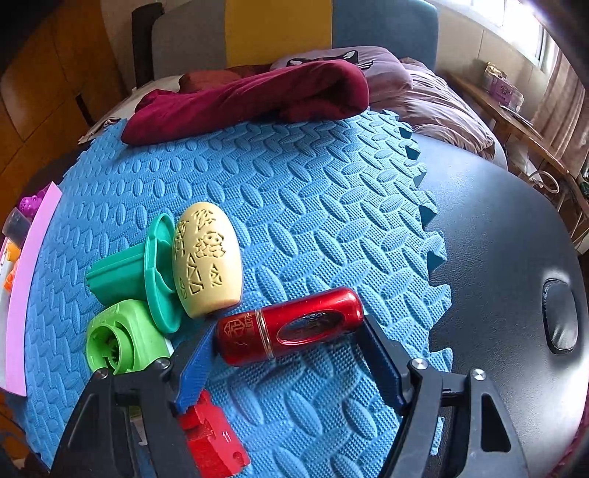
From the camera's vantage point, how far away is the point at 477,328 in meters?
0.115

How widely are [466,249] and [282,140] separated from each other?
0.654 feet

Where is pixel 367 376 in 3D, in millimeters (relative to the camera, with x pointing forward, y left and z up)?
(106, -42, -65)

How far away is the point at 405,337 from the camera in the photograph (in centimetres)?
11.5

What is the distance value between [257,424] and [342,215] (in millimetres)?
144

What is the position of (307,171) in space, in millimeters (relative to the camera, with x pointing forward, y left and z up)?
(182, -16, 73)

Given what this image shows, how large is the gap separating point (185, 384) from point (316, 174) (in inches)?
6.78

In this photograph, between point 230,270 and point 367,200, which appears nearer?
point 230,270

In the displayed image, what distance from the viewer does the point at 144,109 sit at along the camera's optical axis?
0.692 ft

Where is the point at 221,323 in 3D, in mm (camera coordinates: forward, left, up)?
(101, 32, -32)

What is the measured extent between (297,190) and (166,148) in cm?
17.3

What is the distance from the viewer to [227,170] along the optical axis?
7.33 inches

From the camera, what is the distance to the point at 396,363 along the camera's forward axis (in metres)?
0.072

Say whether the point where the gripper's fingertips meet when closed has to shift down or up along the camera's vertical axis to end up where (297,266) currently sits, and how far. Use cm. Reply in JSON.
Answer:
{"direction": "up", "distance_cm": 3.1}

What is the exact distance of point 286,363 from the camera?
11.2cm

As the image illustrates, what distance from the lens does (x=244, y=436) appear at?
9.1 centimetres

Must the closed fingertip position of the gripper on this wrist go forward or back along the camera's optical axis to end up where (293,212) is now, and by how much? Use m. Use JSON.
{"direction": "forward", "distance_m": 0.032}

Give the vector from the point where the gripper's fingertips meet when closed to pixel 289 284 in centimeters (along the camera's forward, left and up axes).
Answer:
(0.4, 0.1, 2.0)

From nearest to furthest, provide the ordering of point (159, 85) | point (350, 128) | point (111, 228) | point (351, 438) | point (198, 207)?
1. point (351, 438)
2. point (198, 207)
3. point (111, 228)
4. point (350, 128)
5. point (159, 85)

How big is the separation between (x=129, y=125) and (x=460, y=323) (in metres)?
0.401

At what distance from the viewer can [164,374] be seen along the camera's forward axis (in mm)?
65

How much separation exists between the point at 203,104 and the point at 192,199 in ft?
0.448

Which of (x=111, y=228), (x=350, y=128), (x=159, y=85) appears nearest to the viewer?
(x=111, y=228)

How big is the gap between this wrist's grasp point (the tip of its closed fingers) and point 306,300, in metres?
0.030

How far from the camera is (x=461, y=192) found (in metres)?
0.185

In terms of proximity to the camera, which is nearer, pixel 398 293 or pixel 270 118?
pixel 398 293

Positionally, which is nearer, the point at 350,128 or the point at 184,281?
the point at 184,281
